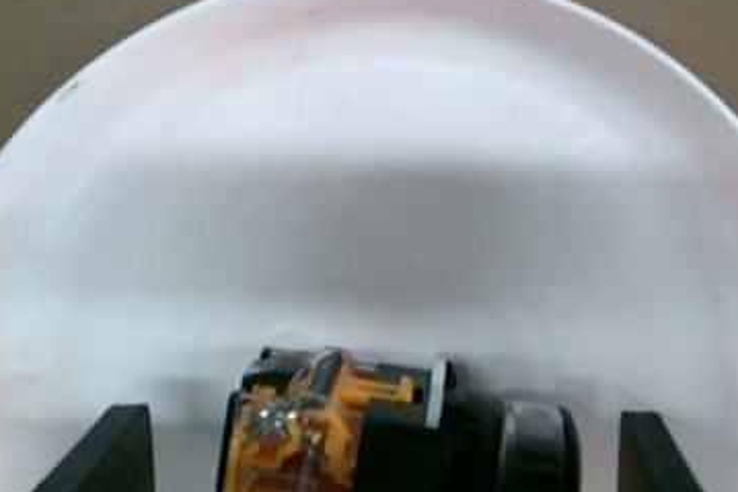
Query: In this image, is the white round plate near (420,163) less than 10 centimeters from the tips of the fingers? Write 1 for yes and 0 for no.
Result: 1
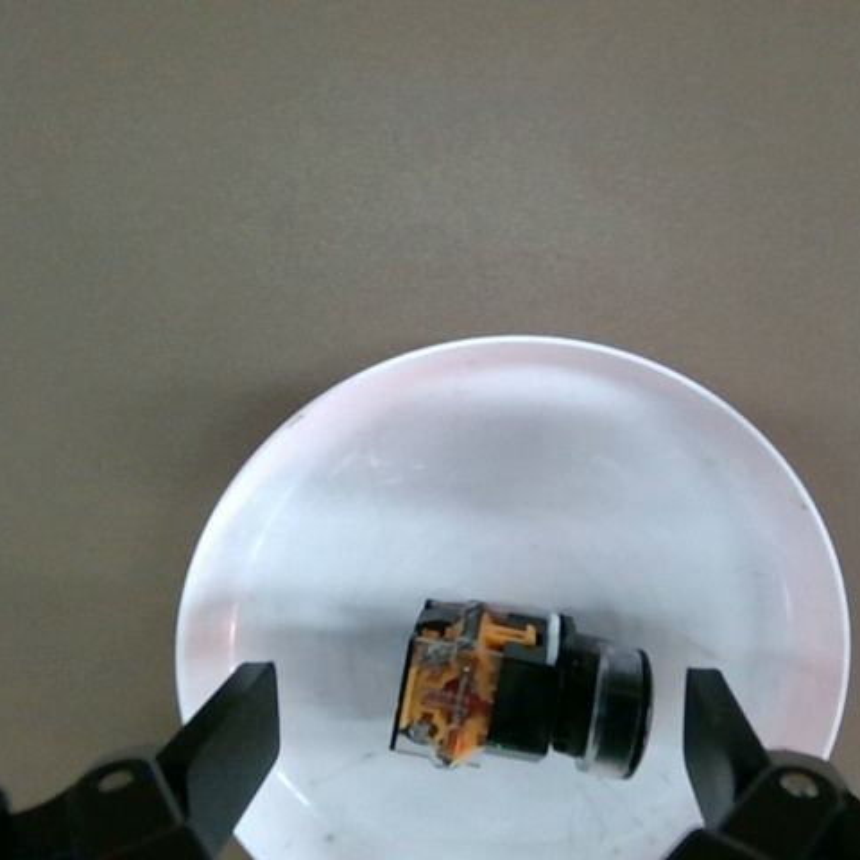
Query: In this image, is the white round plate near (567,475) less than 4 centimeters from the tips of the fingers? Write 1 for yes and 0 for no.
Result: 0
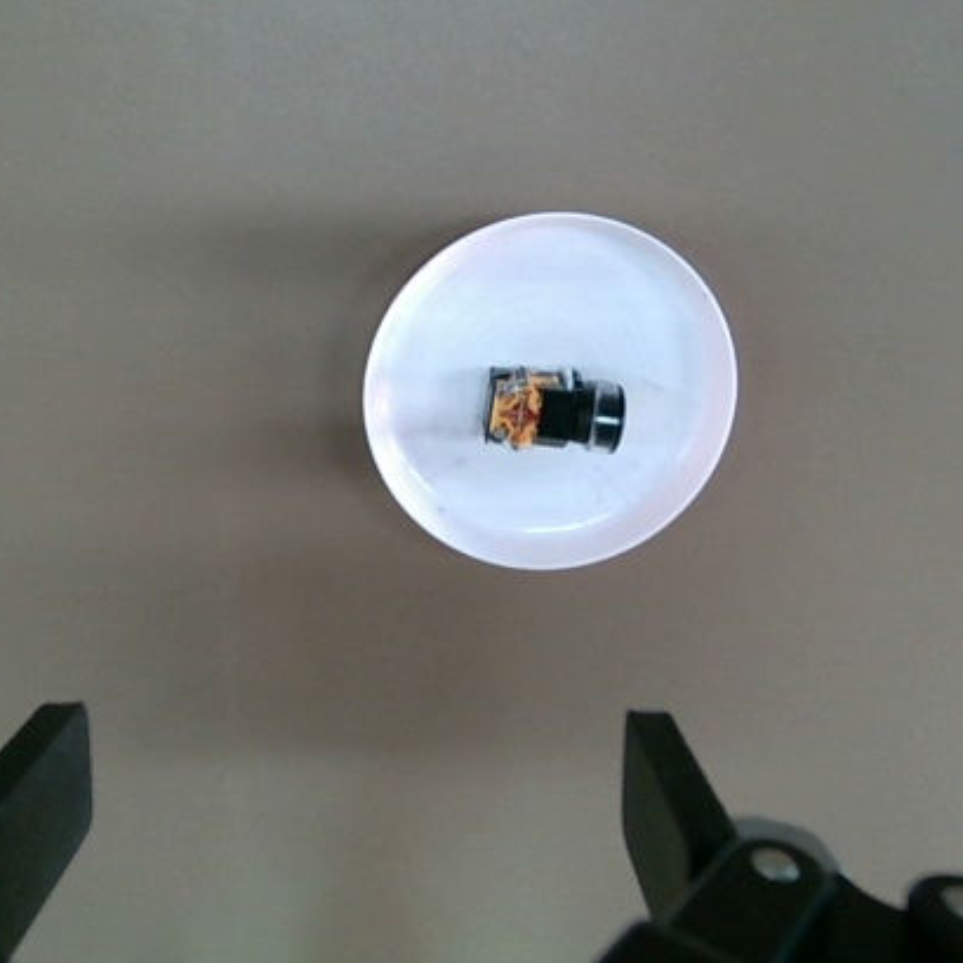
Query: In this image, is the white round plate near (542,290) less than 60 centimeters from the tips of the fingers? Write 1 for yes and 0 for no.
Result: 1
